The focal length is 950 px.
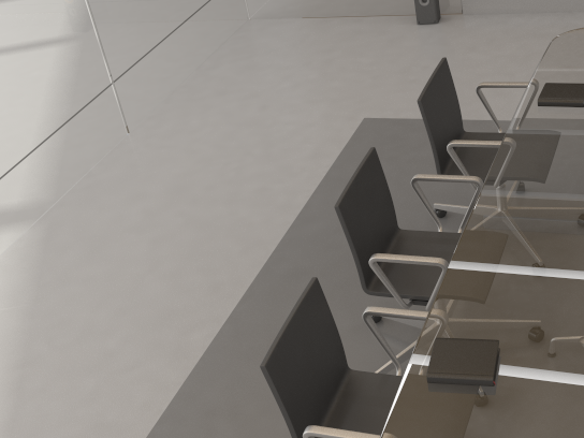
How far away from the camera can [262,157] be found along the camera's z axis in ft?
18.0

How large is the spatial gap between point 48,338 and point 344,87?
2621 millimetres

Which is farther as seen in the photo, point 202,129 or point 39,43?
point 202,129

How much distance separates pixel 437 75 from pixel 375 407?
5.56ft

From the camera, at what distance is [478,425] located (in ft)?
8.05

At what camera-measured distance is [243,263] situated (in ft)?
15.1

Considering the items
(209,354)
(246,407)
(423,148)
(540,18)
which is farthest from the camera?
(540,18)

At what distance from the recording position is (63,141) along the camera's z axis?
551cm

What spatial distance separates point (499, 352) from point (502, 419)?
26 cm

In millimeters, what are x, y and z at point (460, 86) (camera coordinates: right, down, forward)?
(1025, -808, 5776)

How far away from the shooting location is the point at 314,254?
4539 millimetres

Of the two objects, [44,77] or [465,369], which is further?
[44,77]

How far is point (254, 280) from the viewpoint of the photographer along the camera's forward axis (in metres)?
4.45

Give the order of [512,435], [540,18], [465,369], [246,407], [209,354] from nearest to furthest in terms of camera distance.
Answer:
[512,435], [465,369], [246,407], [209,354], [540,18]

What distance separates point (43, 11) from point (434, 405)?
11.9ft

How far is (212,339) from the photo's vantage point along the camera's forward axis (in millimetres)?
4148

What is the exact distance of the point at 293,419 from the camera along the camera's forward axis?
2800 millimetres

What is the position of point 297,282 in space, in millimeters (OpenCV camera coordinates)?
(28, 293, 4373)

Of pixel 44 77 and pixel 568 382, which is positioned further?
pixel 44 77

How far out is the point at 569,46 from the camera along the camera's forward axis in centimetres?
426

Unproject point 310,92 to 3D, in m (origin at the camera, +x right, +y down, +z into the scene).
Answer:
(0.12, -0.81, 6.10)

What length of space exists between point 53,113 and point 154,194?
744 millimetres

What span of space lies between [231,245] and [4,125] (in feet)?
4.60
